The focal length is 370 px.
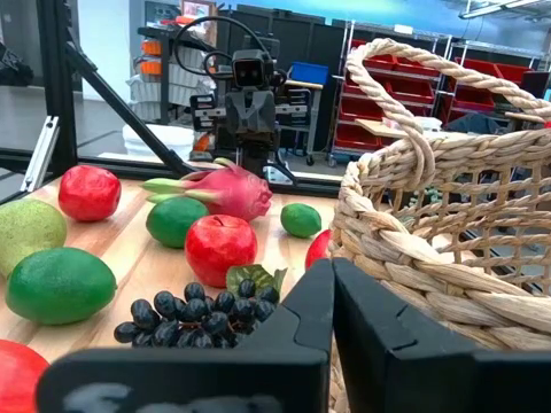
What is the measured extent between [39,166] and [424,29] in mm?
4872

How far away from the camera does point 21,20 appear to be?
4.83 meters

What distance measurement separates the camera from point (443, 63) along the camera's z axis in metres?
0.28

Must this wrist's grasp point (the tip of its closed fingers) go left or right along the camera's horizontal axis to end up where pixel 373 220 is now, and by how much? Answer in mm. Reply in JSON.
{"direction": "right", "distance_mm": 21}

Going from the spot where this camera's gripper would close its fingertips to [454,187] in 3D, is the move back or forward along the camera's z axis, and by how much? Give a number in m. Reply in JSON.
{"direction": "forward", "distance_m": 0.143}

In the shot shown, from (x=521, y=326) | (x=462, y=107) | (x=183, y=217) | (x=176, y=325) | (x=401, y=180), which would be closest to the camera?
(x=521, y=326)

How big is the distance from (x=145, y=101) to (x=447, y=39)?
352.8cm

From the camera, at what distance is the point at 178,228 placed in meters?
0.47

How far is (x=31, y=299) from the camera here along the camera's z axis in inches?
12.16

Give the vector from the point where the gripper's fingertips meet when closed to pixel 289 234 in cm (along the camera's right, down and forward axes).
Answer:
(0.7, 2.4, 46.2)

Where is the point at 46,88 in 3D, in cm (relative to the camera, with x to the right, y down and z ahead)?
(-39.6, -20.4, 65.9)

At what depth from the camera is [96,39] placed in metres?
4.81

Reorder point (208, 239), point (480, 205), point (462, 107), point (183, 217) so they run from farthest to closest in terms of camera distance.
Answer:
point (462, 107), point (183, 217), point (208, 239), point (480, 205)

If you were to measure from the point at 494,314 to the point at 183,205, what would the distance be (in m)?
0.42

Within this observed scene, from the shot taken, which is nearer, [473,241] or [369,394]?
[369,394]

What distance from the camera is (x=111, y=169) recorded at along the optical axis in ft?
2.37

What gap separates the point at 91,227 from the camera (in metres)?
0.52

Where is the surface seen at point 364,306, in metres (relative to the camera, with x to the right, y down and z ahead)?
(0.018, 0.020, 0.073)

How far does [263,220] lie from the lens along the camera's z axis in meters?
0.61

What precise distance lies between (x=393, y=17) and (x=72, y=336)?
4.98 metres

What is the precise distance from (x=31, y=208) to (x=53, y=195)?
0.25 metres

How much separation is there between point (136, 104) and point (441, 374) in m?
2.74

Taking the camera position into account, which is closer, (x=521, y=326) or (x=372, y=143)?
(x=521, y=326)

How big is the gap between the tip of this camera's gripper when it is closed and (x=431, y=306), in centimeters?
3.4

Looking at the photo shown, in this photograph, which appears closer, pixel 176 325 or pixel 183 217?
pixel 176 325

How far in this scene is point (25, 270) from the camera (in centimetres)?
31.5

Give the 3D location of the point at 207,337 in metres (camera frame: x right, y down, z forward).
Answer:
(-0.053, 0.103, 0.293)
